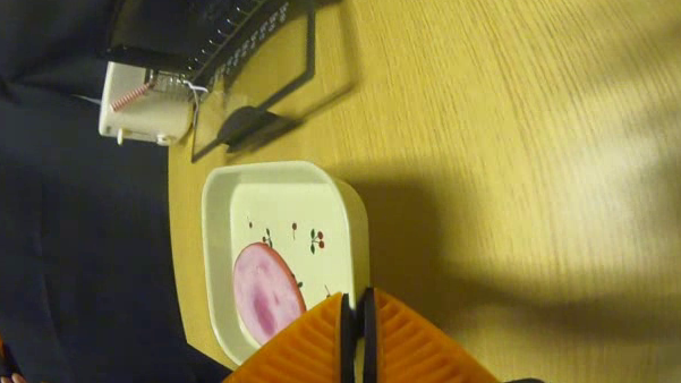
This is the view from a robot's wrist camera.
What distance is the spot at 325,9 from the camera at?
28.3 cm.
For this image, determine the depth of the spot at 130,117.
46.7 cm.
depth of the spot at 479,350
17.8 cm.
i need the depth for the spot at 389,209
23.0 cm.
At what distance from the camera does the spot at 309,328 appear?
12.4 cm.
camera to the spot at 464,170 distance pls
18.9 cm.
How far into the scene is the spot at 388,180, counting from the camera?
23.1 cm.
